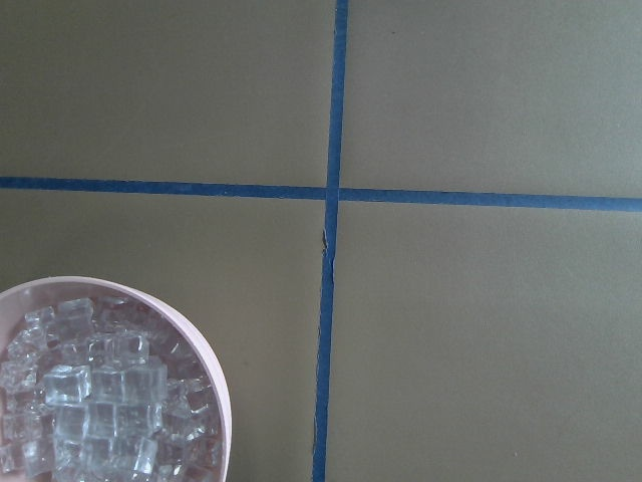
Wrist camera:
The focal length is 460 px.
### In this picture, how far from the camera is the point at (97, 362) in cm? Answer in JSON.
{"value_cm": 33.0}

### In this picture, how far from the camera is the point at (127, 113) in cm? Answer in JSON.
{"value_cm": 39.1}

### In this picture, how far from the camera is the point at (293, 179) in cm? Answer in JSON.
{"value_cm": 38.0}

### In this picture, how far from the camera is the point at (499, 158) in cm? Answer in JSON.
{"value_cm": 36.9}

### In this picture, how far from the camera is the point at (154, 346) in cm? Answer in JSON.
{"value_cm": 33.0}

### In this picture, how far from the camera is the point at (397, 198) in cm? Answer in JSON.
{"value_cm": 37.4}

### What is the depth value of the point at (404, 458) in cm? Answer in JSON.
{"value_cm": 36.7}

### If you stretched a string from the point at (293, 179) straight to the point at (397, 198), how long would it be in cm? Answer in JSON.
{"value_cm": 8.6}

